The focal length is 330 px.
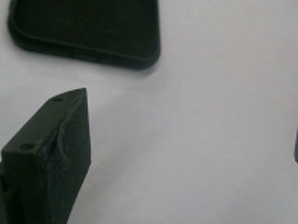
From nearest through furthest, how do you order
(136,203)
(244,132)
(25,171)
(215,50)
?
(25,171)
(136,203)
(244,132)
(215,50)

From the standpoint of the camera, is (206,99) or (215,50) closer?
(206,99)

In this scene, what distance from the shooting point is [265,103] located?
0.206 meters

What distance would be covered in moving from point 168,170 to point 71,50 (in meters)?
0.078

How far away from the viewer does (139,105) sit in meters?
0.172

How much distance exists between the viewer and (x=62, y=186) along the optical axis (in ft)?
0.262

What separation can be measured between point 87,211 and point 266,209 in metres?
0.094

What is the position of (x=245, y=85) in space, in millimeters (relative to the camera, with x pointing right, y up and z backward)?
(62, 17, -207)

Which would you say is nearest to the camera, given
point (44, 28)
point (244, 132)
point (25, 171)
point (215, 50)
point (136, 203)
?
point (25, 171)

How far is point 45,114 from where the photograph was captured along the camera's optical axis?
3.36 inches

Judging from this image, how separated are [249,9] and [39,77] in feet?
0.539

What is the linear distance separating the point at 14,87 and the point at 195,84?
0.098 m

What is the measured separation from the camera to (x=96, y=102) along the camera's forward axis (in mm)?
164

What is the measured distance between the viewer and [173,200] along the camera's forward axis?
0.155m

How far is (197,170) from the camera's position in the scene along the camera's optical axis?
6.56 inches

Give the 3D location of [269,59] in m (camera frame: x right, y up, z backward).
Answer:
(0.085, 0.037, -0.226)

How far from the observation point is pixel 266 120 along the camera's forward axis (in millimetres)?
200

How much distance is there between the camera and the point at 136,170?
15.5 cm

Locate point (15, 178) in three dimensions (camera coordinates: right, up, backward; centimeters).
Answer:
(-2.8, -1.4, -6.9)

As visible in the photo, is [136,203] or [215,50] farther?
[215,50]

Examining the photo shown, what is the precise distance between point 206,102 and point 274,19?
0.111 m

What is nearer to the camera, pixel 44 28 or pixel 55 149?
pixel 55 149

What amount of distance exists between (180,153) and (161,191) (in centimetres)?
2.3
